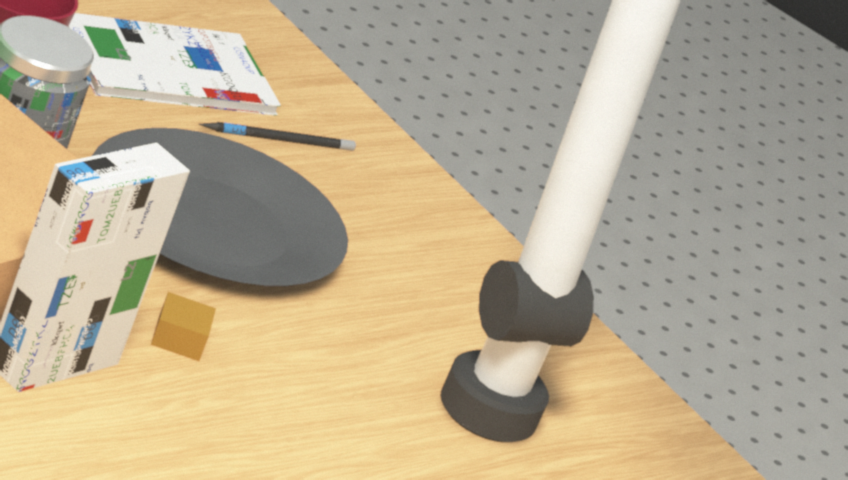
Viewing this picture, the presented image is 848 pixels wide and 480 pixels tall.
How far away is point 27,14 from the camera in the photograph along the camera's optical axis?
8.294 ft

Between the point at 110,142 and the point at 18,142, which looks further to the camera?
the point at 110,142

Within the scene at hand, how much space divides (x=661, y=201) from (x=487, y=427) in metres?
2.256

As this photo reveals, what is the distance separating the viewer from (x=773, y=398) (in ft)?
13.820

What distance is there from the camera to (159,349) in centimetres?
231.3

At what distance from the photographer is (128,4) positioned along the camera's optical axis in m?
2.757

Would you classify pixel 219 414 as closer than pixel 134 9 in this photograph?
Yes

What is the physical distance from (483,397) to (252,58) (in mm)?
511

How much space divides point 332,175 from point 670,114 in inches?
89.25

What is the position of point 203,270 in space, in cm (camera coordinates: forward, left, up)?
(238.9, 17.0, -2.3)

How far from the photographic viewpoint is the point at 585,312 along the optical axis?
2.333 m

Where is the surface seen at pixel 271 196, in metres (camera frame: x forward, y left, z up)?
(2.545, 0.125, 0.036)

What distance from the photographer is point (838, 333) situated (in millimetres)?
4433

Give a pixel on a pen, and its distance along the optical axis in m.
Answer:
(281,135), 2.639 m

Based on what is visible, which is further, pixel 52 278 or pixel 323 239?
pixel 323 239

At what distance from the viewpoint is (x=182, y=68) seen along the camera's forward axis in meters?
2.670

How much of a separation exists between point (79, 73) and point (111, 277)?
24.2cm

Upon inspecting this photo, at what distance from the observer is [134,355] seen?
2294 millimetres

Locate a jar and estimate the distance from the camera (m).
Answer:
[45,72], 2.365 m
